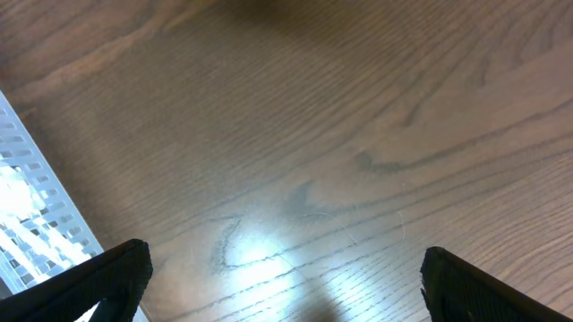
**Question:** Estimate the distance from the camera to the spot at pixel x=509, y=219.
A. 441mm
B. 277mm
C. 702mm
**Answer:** B.

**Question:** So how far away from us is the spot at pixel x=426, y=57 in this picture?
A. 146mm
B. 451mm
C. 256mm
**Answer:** C.

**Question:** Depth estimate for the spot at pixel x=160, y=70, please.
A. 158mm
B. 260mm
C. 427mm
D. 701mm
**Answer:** B.

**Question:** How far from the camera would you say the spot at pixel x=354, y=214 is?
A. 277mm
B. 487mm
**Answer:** A.

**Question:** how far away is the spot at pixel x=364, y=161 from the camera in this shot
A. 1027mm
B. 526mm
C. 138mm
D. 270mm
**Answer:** D.

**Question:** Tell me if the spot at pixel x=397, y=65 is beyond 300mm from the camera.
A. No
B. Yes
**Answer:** A.

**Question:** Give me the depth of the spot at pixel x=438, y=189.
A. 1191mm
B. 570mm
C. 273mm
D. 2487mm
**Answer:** C.

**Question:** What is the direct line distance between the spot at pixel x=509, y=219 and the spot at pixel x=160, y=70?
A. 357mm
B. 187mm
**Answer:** A.

